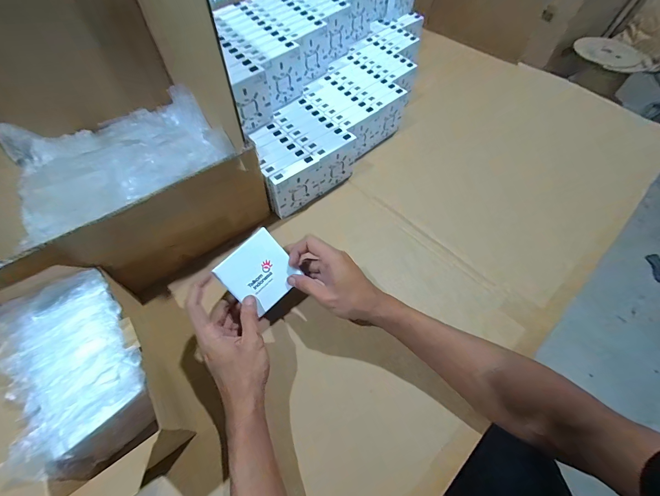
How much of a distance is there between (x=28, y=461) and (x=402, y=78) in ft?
2.509

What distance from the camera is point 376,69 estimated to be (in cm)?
62.7

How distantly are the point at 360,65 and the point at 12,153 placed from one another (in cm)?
61.9

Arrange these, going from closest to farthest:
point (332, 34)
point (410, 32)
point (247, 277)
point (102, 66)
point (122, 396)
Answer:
1. point (122, 396)
2. point (247, 277)
3. point (102, 66)
4. point (332, 34)
5. point (410, 32)

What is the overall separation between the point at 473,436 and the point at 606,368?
117.7 cm

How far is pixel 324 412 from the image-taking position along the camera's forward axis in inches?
14.70

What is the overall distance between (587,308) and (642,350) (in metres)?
0.200

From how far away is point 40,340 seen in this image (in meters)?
0.313

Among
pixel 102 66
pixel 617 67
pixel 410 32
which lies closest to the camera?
pixel 102 66

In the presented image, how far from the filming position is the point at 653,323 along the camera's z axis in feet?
3.803

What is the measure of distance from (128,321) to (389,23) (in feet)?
2.674

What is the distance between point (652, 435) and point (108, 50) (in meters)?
0.831

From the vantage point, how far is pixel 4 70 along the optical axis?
0.420m

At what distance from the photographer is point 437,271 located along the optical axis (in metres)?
0.480

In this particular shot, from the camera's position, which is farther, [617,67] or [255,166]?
[617,67]

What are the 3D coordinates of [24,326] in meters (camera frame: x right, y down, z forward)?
(-0.318, 0.081, 0.314)

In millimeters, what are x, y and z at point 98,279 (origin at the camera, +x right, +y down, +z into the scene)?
(-270, 37, 353)

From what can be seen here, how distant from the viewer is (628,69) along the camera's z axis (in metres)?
1.662

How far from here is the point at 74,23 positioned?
43.8 cm

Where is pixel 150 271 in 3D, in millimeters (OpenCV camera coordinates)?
(-260, 34, 437)

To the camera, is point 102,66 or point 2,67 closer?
point 2,67

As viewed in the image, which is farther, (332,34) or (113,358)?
(332,34)

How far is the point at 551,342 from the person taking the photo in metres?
1.209
